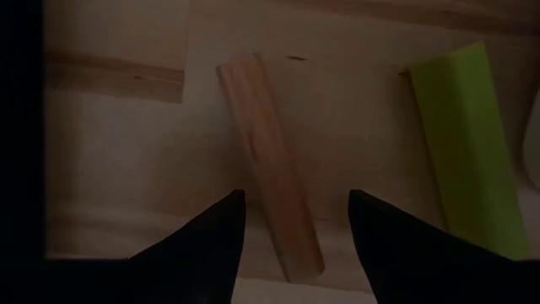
| the tan block seen at (270,165) L/R | Left |
| the tan block seen at (270,165) camera range | 4 in |
